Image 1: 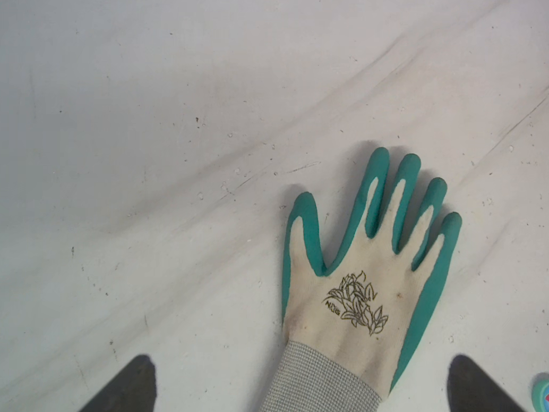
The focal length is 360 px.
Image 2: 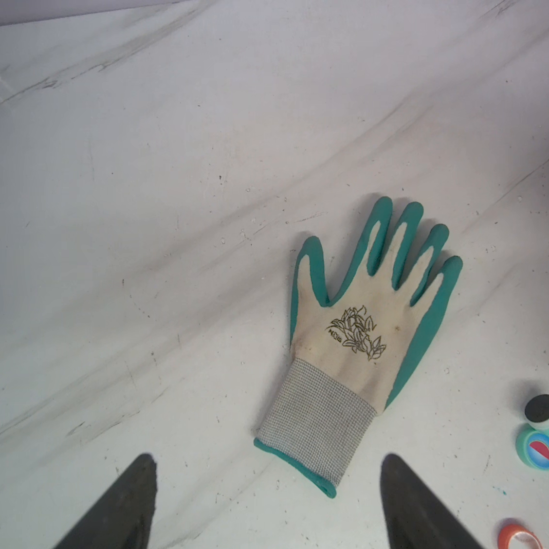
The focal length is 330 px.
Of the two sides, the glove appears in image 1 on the right.
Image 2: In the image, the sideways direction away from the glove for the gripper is left.
